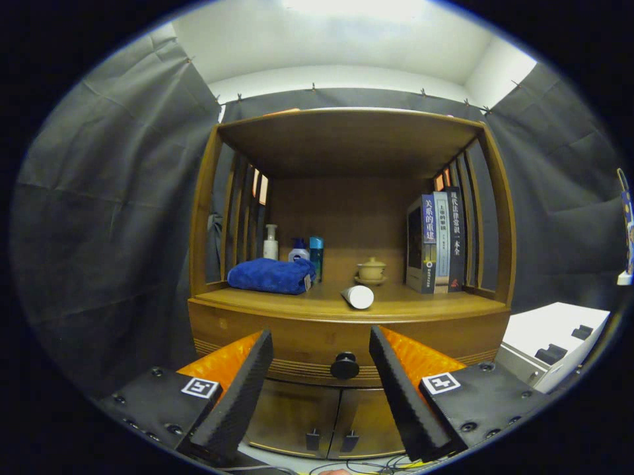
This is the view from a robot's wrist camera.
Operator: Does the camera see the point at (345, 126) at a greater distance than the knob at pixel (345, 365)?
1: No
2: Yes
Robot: 2: Yes
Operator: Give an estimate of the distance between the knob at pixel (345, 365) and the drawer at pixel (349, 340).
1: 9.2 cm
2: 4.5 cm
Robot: 2: 4.5 cm
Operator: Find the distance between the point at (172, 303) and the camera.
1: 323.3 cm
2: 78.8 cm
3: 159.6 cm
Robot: 2: 78.8 cm
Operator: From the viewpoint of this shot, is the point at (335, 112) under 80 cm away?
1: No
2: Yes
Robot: 2: Yes
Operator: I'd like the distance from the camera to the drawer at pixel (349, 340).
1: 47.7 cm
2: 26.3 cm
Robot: 2: 26.3 cm
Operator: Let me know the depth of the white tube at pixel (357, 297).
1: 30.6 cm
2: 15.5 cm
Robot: 1: 30.6 cm
